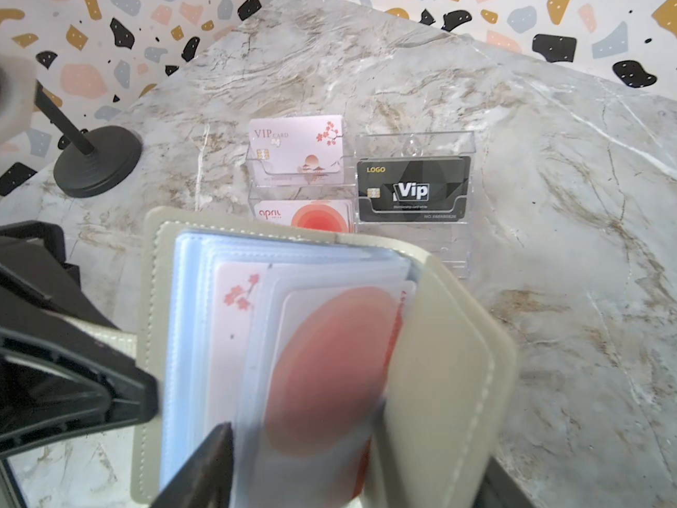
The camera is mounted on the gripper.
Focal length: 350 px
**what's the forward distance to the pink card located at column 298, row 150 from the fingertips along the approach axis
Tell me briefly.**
About 256 millimeters.

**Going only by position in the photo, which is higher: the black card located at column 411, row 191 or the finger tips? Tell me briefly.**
The black card located at column 411, row 191 is higher in the photo.

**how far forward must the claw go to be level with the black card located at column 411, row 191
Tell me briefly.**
About 229 millimeters along the axis.

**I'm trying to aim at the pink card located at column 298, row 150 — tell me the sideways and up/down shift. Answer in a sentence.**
Slide 42 millimeters left and 16 millimeters up.

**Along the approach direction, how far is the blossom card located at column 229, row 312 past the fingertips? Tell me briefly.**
Around 18 millimeters to go.

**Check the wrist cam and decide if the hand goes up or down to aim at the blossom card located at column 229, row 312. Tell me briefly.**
In the picture, up.

